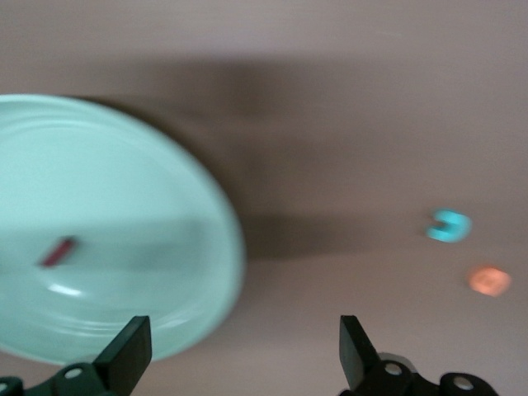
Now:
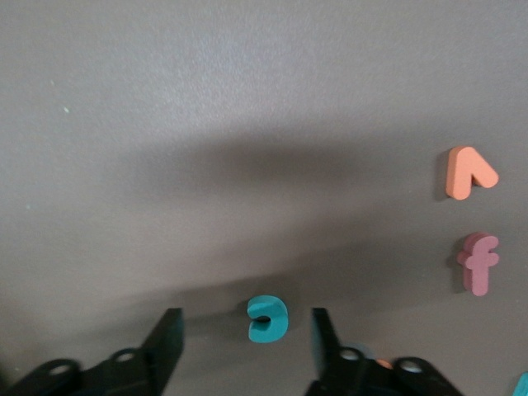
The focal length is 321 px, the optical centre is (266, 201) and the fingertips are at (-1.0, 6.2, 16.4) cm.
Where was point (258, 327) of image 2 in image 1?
[441, 229]
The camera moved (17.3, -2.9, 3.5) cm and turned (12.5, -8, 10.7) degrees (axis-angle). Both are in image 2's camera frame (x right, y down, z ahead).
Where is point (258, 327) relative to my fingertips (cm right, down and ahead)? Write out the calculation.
Match in image 1: (441, 229)
Lens distortion: small
Without the rotation = (441, 229) rotated by (-12.5, 8, -10.7) degrees = (521, 265)
Shift in x = 521 - 258 = 263 px
Pixels from centre = 521 - 266 = 255 px
Depth = (focal length × move right - pixels from centre × move ahead) / shift = (321 × 17.3 - 255 × 3.5) / 263 = (5553.3 - 892.5) / 263 = 4660.8 / 263 = 17.7 cm
Right of the camera = (x - centre x) × depth / focal length = (258 - 266) × 17.7 / 321 = -0.4 cm
Down from the camera = (y - centre y) × depth / focal length = (327 - 201) × 17.7 / 321 = 6.9 cm
From the fingertips = (right, down, depth) - fingertips = (-0.4, 6.9, 17.7) - (-1.0, 6.2, 16.4) = (0.6, 0.7, 1.3) cm
Between the fingers? maybe
